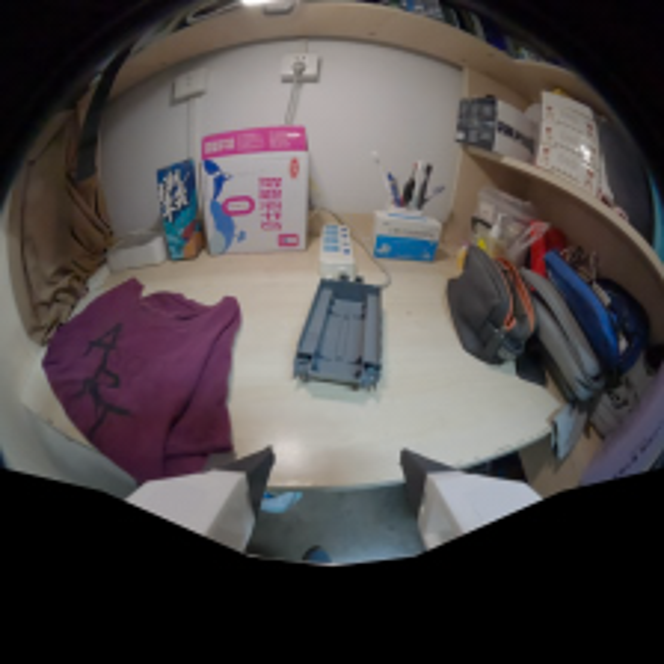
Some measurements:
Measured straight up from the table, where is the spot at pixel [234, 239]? 1.5 inches
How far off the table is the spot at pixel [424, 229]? 3.2 inches
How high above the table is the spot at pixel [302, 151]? 8.8 inches
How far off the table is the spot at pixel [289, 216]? 3.4 inches
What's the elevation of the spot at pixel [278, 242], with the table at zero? 1.1 inches
